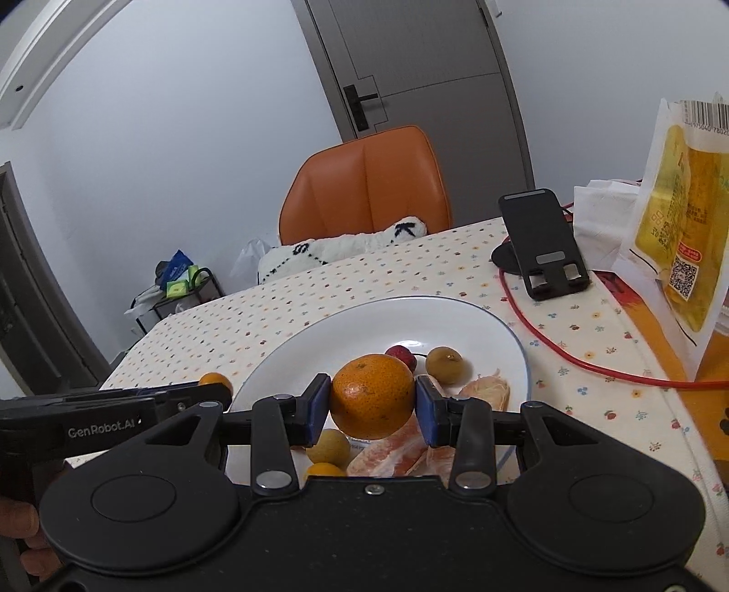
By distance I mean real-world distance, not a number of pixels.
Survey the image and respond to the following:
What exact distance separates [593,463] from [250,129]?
5.960ft

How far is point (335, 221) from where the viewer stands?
847 millimetres

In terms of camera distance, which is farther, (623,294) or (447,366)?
(623,294)

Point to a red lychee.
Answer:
[403, 355]

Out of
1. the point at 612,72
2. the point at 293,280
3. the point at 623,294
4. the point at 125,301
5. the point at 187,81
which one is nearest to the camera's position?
the point at 623,294

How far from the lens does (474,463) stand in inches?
2.49

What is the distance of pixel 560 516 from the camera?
0.042m

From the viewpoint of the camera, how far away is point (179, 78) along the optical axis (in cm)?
130.4

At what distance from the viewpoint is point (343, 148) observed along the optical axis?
2.674ft

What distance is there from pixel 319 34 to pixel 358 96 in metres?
0.388

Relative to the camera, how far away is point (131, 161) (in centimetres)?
152.3

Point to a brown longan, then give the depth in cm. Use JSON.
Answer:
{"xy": [445, 364], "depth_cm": 22.0}

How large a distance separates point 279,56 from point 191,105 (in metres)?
0.544

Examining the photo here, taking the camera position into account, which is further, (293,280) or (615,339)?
(293,280)

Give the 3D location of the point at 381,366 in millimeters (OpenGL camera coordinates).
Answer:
(2, -26, -134)

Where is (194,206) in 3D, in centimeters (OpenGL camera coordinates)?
(-102.6, 53.8, -168.6)

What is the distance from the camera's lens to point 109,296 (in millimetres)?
2000

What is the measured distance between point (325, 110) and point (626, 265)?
1555 mm

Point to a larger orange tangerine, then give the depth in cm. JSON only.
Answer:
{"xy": [372, 396], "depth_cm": 12.4}

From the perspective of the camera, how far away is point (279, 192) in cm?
165.3
